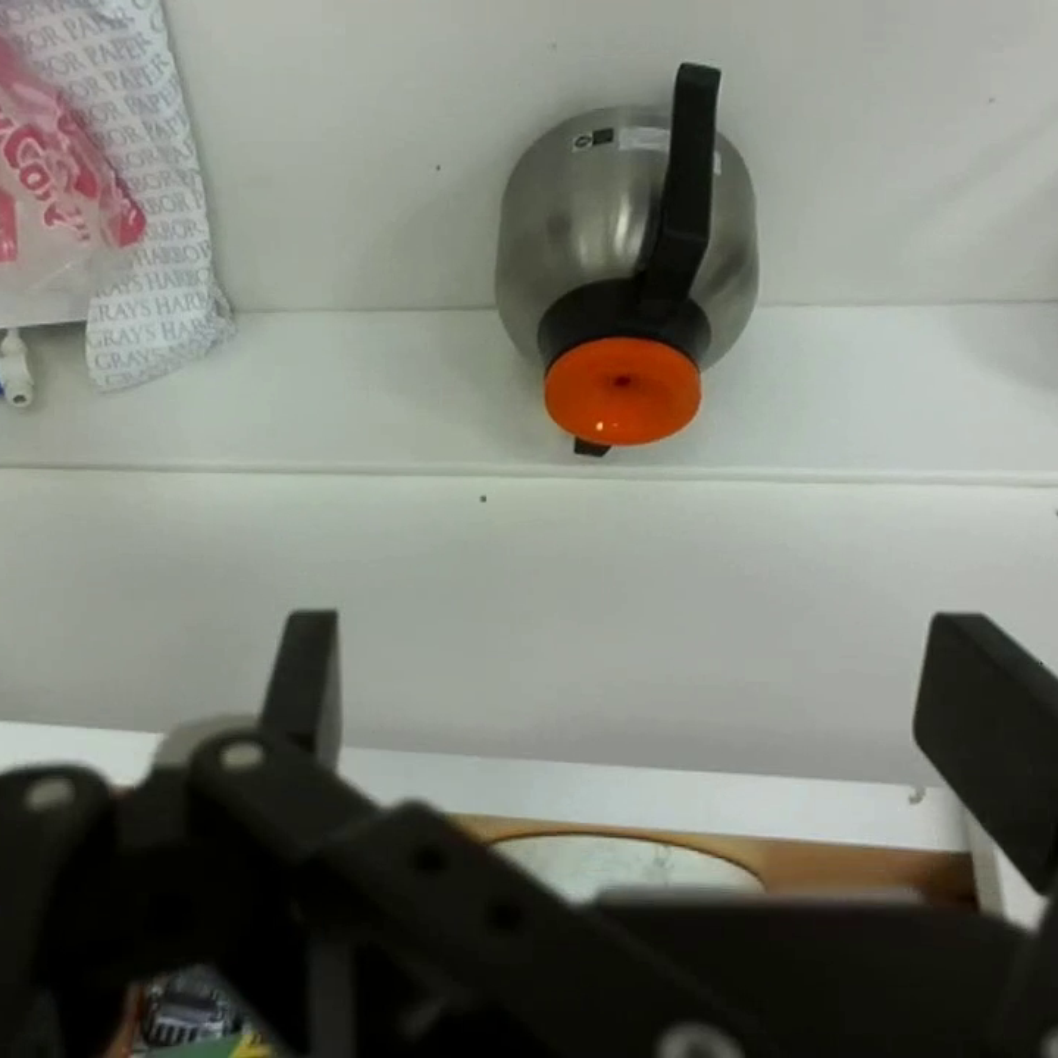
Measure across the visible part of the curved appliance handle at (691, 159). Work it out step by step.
Physical span ≈ 13.5 cm
Opposite edges: (662, 315), (709, 66)
Span in the image = √((709 − 662)² + (315 − 66)²) = 253 px
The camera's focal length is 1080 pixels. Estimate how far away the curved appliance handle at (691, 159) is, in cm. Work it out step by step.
Depth = focal length × physical span ÷ span in the image = 1080 × 13.5 ÷ 253 = 57.6 cm
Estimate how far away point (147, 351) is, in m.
0.810
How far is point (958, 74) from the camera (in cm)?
64.2
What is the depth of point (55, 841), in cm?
10.0
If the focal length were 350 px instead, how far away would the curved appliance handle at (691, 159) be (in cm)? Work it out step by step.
Depth = focal length × physical span ÷ span in the image = 350 × 13.5 ÷ 253 = 18.7 cm
